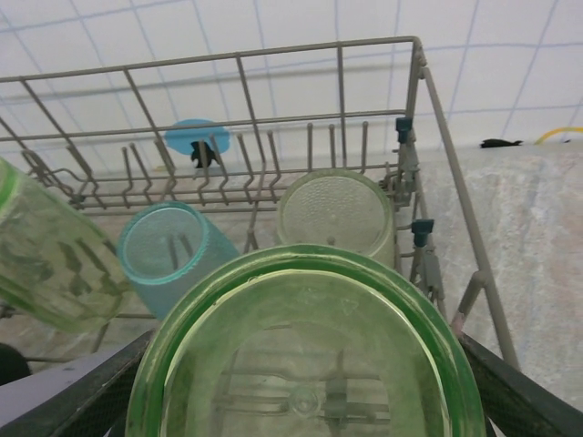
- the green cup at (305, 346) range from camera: 73 mm.
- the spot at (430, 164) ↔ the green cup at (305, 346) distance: 392 mm.
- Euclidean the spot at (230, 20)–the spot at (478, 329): 372 mm.
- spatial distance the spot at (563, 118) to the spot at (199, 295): 507 mm.
